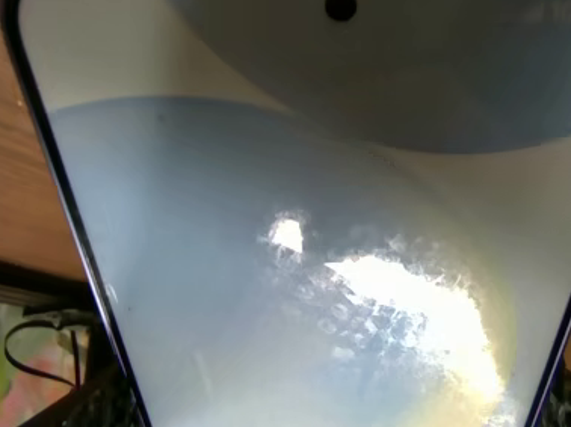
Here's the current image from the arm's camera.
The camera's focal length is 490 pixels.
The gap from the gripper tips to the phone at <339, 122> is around 0.057 m.
